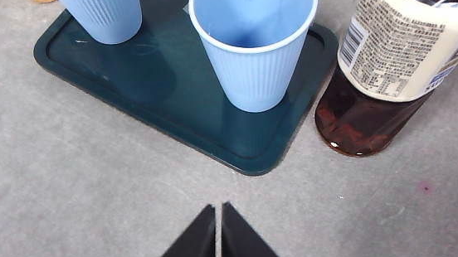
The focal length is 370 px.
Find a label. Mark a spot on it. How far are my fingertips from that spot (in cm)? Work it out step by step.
Where the fingertips would meet: at (219, 216), depth ≈ 12.3 cm
Label: at (402, 45), depth ≈ 18.0 cm
Forward = object depth − fingertip depth = 18.0 − 12.3 = 5.7 cm
Right of the fingertips ≈ 8.8 cm
Down from the fingertips ≈ -6.9 cm
Total distance = √(forward² + right² + down²) = √(5.7² + 8.8² + (-6.9)²) = 12.6 cm
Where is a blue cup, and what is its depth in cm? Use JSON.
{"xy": [253, 2], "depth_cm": 29.1}
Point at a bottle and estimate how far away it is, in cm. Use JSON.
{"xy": [411, 30], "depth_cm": 17.0}
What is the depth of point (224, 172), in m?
0.312
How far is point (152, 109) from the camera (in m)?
0.338
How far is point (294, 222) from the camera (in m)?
0.291
